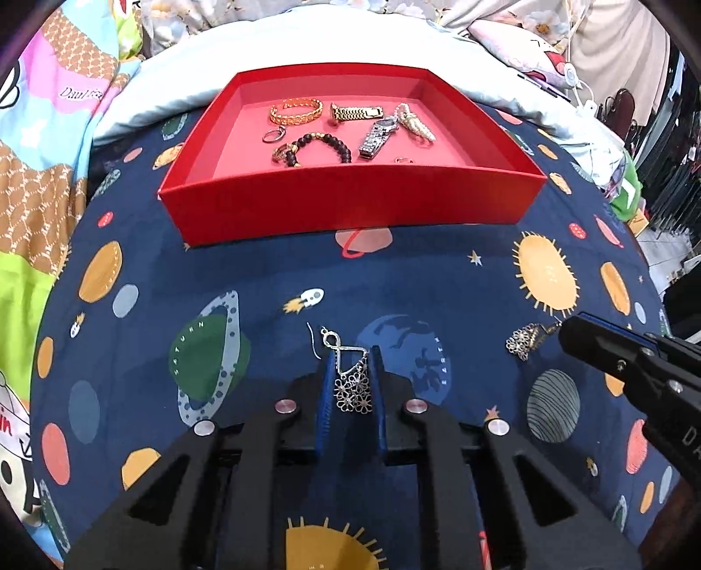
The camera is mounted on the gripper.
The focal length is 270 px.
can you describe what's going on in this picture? a black gripper is closing around a silver dangly earring on a dark blue space-print cloth, with a similar earring lying off to the right. behind it is an open red box holding bracelets, a ring and what look like watches. colourful bedding and hanging clothes are visible in the background.
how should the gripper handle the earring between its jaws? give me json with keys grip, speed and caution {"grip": "light pinch, just enough to hold it", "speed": "slow", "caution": "don't bend the thin hook or snag it on the cloth"}
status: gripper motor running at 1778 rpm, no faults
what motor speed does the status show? 1778 rpm
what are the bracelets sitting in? the open red box
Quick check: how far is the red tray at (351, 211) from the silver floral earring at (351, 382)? 92 mm
